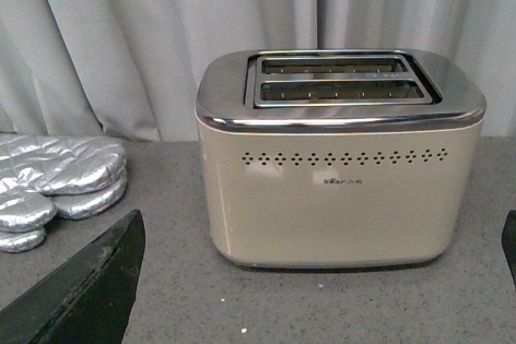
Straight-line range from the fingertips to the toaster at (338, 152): 25 cm.
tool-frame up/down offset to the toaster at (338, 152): Down: 12 cm.
